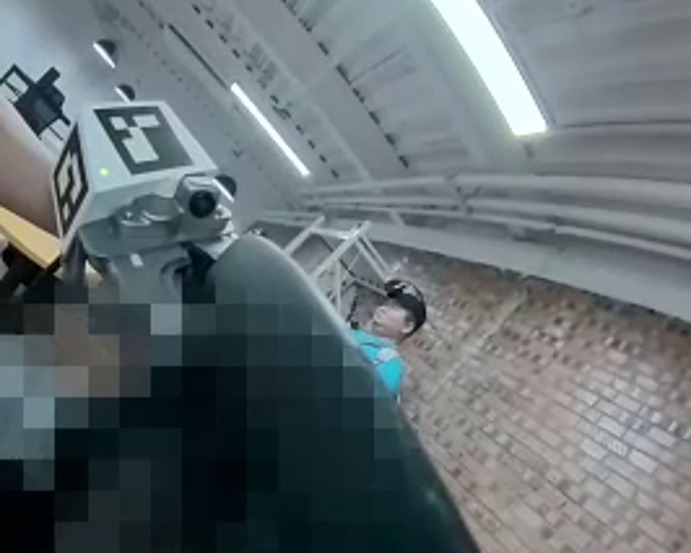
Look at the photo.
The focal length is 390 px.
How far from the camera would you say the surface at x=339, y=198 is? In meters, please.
About 4.76m
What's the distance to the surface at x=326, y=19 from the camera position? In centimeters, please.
About 298cm
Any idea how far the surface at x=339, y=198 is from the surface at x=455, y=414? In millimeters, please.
About 3438mm
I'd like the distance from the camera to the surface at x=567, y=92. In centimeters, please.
About 184cm
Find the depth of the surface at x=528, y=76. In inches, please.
About 53in
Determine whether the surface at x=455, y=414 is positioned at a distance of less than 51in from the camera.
Nope
